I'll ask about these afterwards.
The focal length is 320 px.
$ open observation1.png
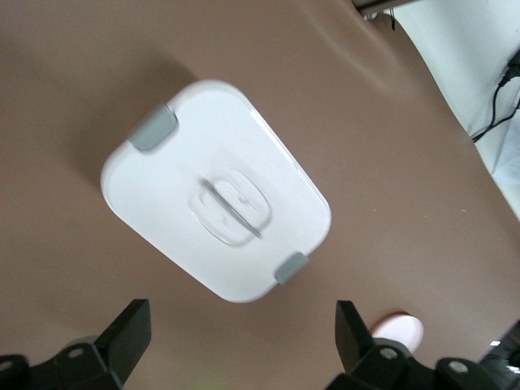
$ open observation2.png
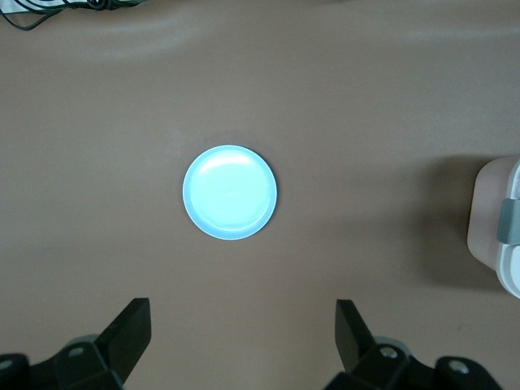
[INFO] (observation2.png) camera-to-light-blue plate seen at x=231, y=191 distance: 62.5cm
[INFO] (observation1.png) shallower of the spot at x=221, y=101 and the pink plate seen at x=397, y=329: The spot at x=221, y=101
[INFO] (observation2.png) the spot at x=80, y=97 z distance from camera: 63.8cm
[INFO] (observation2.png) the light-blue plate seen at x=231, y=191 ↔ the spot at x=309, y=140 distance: 18.3cm
